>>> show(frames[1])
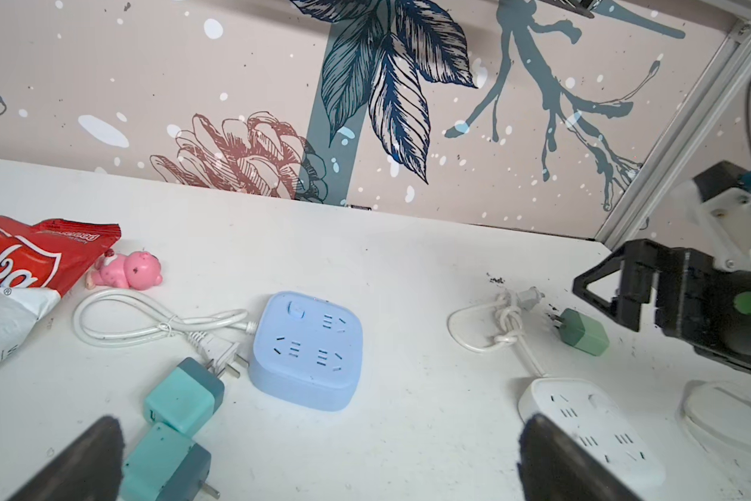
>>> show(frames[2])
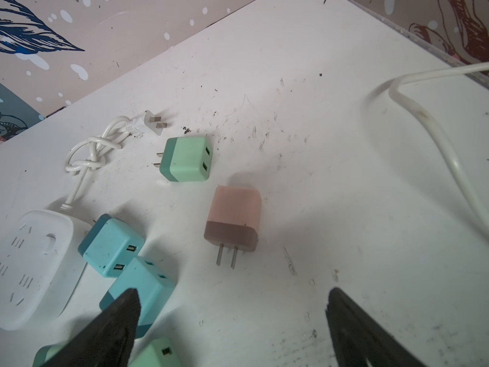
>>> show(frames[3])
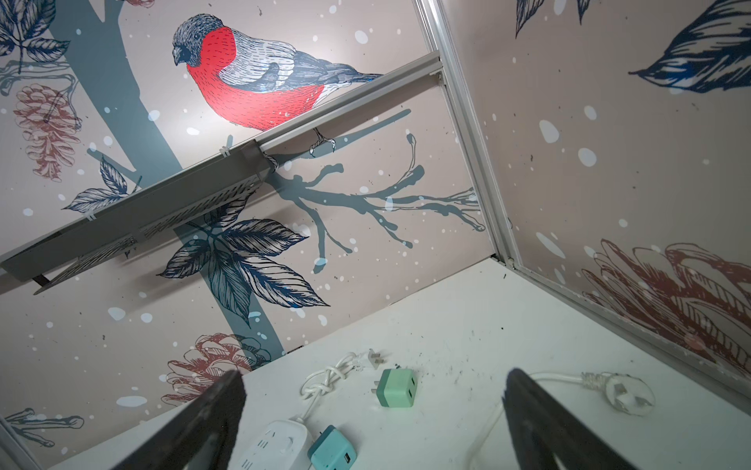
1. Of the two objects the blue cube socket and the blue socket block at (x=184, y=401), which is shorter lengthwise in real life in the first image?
the blue socket block
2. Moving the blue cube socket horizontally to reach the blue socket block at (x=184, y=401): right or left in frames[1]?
left
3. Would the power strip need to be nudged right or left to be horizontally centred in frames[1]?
left
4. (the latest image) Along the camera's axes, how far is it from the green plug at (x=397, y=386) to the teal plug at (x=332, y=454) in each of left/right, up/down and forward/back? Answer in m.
0.079 m left, 0.047 m down and 0.048 m back
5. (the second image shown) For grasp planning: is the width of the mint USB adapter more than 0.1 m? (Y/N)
N
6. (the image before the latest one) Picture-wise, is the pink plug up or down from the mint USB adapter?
down
